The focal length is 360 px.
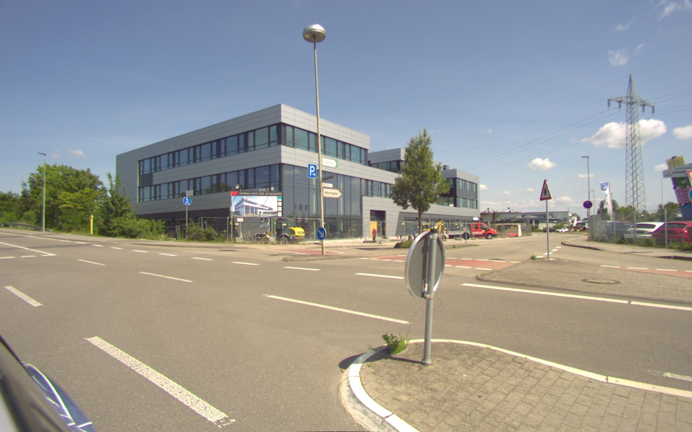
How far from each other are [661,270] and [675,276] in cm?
184

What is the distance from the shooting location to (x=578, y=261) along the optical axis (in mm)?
12494

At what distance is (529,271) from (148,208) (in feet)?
191

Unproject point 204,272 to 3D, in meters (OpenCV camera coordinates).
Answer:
(-4.18, 1.73, 11.00)

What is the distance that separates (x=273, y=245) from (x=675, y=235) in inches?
918

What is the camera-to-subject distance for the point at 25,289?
816 centimetres

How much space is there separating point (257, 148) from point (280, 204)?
608 inches

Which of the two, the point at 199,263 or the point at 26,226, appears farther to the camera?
the point at 26,226

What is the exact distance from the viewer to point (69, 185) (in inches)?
1542

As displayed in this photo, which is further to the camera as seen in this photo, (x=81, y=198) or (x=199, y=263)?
(x=81, y=198)

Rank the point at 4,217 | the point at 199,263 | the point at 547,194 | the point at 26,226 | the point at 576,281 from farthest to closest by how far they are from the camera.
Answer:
the point at 4,217, the point at 26,226, the point at 199,263, the point at 547,194, the point at 576,281

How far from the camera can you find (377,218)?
55964mm

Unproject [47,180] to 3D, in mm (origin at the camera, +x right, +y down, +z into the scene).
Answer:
(-34810, -3892, 42625)

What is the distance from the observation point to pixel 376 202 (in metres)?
53.7

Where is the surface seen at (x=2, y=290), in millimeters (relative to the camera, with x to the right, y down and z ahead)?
(-7567, 1652, 8046)

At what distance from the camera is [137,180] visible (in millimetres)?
58783

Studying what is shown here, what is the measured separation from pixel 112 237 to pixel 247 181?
1628 centimetres

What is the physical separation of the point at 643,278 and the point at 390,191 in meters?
15.3

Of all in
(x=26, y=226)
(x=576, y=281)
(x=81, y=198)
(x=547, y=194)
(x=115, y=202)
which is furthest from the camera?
(x=26, y=226)

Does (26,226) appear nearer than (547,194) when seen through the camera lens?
No

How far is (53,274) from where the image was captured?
35.4 feet

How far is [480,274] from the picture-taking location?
9.72 m

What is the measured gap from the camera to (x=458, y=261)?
13474 mm
